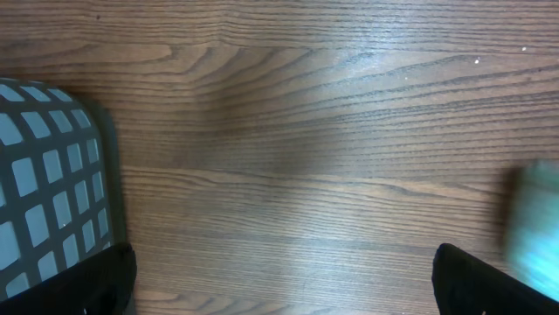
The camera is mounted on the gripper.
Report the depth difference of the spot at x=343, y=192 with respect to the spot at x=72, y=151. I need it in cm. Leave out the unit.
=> 7.1
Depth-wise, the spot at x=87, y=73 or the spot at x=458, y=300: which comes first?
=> spot at x=458, y=300
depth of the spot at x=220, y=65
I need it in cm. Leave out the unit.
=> 26.6
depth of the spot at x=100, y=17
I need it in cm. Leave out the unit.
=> 26.3
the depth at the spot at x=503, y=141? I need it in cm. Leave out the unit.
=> 26.4
